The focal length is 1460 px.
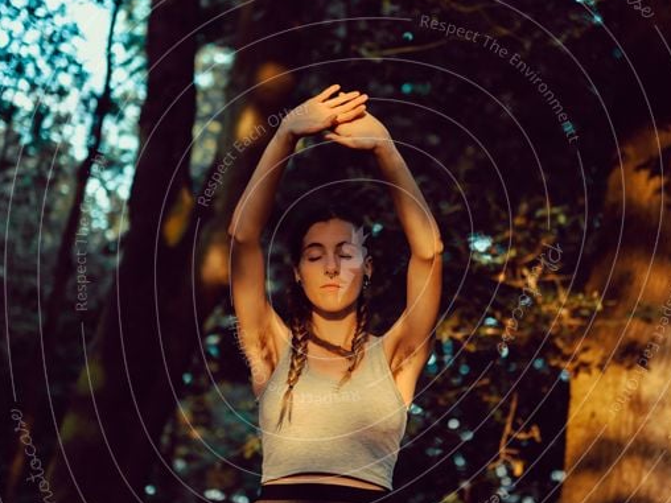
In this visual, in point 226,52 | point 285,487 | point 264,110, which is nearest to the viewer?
point 285,487

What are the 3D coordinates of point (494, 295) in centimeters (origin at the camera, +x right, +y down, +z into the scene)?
(113, 31, 1034)

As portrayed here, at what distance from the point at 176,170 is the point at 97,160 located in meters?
1.84

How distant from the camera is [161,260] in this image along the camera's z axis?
36.6 ft

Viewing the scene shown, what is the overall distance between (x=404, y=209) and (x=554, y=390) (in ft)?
17.7

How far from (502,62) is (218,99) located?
9026 mm

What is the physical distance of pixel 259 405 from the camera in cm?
615

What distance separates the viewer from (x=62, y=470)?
1078 centimetres

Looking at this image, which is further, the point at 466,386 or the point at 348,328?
the point at 466,386

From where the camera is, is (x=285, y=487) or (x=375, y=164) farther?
(x=375, y=164)

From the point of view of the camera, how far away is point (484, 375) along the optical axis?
1066 centimetres

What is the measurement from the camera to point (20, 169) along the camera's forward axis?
1574 centimetres

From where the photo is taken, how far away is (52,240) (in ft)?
65.4

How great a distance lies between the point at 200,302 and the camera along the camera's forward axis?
11.0 meters

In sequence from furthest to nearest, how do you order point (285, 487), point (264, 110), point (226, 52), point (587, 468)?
1. point (226, 52)
2. point (264, 110)
3. point (587, 468)
4. point (285, 487)

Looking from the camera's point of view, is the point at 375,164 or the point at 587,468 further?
the point at 375,164

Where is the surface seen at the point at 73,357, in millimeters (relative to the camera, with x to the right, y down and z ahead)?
(-3407, 1373, 18972)

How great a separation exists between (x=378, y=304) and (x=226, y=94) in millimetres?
2232

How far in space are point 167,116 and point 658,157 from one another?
375cm

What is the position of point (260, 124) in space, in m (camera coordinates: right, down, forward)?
(-0.55, -0.93, 10.72)

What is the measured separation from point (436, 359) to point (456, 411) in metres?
0.48

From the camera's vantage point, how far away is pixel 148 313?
1092cm

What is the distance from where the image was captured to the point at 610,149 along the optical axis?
10525mm
